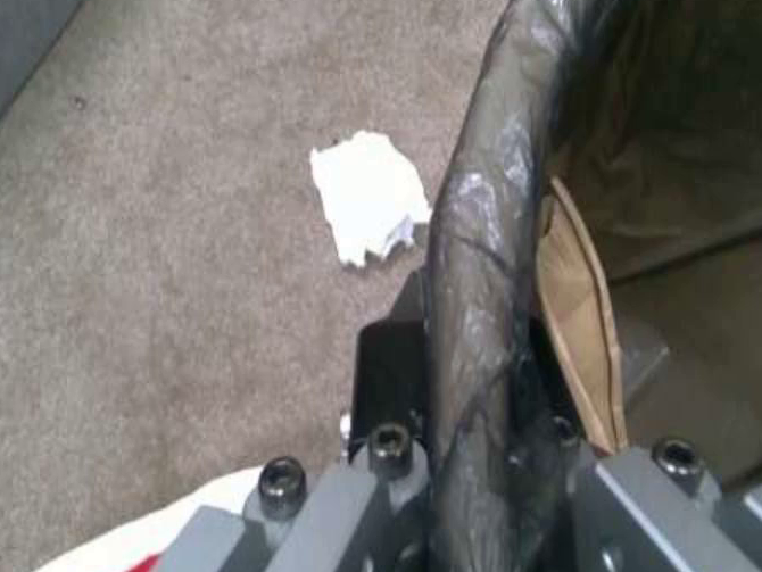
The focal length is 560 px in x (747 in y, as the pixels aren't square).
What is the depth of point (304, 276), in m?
0.49
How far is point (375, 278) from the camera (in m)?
0.50
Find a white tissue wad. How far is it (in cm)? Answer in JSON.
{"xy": [370, 184], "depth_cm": 50.8}
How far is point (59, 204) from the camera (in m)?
0.49
